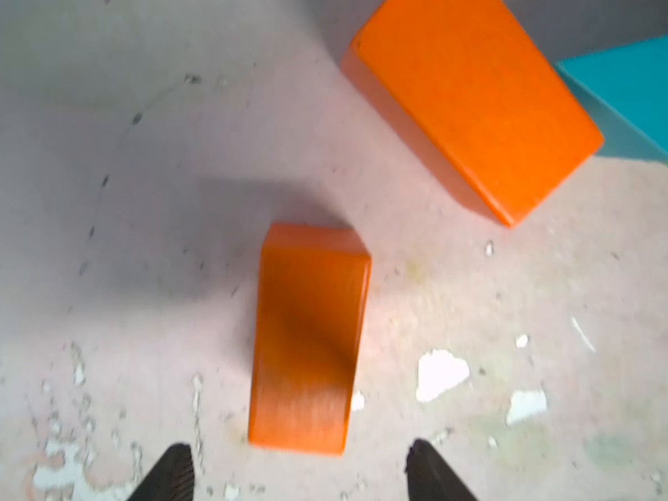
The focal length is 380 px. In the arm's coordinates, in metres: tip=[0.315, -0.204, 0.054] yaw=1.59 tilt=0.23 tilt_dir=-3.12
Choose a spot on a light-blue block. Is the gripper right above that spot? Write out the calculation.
Light-blue block: pixel (657, 90)
Spot straight below the gripper: (301, 400)
Offset right in the picture: about 0.083 m
Offset up in the picture: about 0.079 m
Picture right, in the arm's axes = (cos(yaw), sin(yaw)) = (cos(1.59), sin(1.59)) = (-0.019, 1.000)
Picture up, in the arm's axes = (-sin(yaw), cos(yaw)) = (-1.000, -0.019)
Move = offset right * picture right + offset up * picture up = 0.083 * (-0.019, 1.000) + 0.079 * (-1.000, -0.019) = (-0.081, 0.081) m
New position = tip + move = (0.315, -0.204) + (-0.081, 0.081) = (0.234, -0.123) m
Length of the move = sqrt((-0.081)^2 + 0.081^2) = 0.115 m
Lined up (within 0.02 m)? 0.115 >= 0.02, so no
